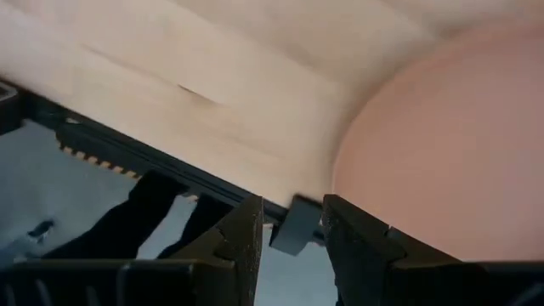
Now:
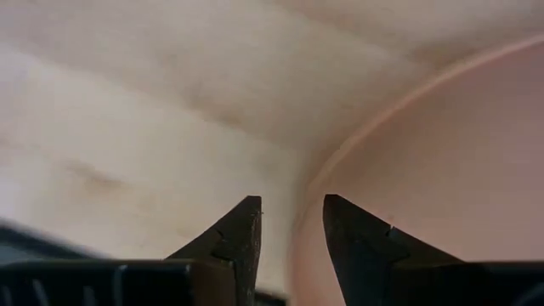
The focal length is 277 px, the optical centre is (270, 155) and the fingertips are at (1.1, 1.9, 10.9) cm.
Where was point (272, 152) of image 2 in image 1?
[328, 90]
